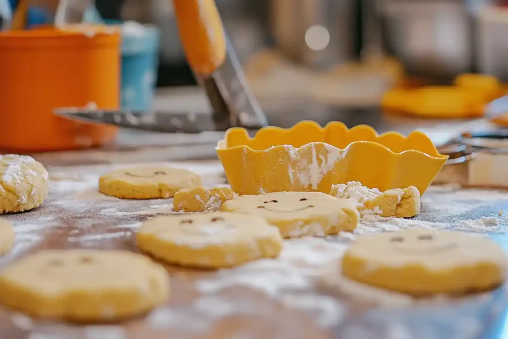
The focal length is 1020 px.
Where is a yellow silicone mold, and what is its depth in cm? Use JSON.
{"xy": [325, 157], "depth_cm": 53.3}
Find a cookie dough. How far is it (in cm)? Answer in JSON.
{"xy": [210, 239], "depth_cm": 45.1}
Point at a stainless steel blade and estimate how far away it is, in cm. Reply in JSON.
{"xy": [144, 119], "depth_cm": 68.1}
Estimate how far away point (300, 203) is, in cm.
49.7
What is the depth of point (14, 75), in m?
0.679
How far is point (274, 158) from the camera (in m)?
0.530
